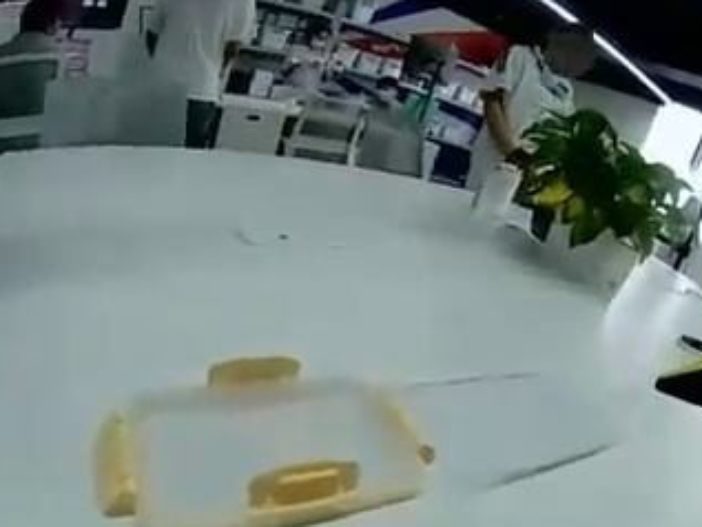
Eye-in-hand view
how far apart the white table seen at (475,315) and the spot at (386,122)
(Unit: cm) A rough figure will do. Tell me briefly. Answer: Looks like 240cm.
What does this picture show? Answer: It shows a clear container with yellow clips on a white surface, with a leafy plant, chairs, shelves and a few people in the background.
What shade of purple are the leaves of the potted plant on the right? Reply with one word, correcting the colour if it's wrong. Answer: Green
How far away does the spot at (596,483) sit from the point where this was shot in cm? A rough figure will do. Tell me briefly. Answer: Maybe 29cm.
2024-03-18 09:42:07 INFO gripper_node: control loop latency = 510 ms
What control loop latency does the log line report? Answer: The log line reports a control loop latency of 510 ms.
